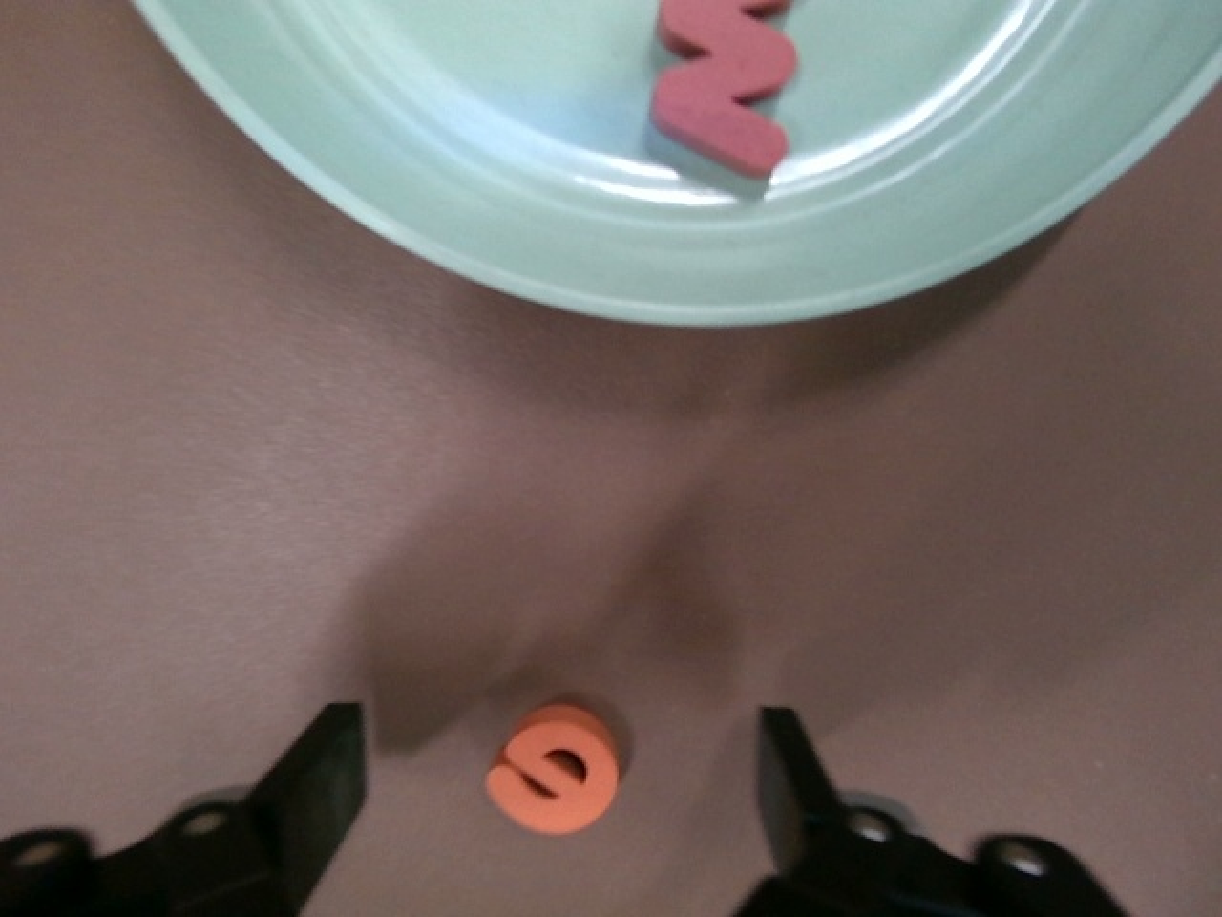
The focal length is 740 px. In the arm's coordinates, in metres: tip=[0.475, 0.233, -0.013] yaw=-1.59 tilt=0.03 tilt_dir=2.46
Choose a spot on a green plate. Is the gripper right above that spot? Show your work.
Green plate: pixel (478, 128)
Going straight down, the gripper lands at: (567, 730)
Gap right in the image ≈ -0.011 m
Gap up in the image ≈ 0.121 m
Image right, in the arm's axes = (cos(yaw), sin(yaw)) = (cos(-1.59), sin(-1.59)) = (-0.019, -1.000)
Image up, in the arm's axes = (-sin(yaw), cos(yaw)) = (1.000, -0.019)
Move = gap right × image right + gap up × image up = -0.011 × (-0.019, -1.000) + 0.121 × (1.000, -0.019) = (0.121, 0.009) m
Target = tip + move = (0.475, 0.233) + (0.121, 0.009) = (0.596, 0.242) m
Length of the move = √(0.121² + 0.009²) = 0.121 m
Lined up (within 0.02 m)? 0.121 ≥ 0.02, so no
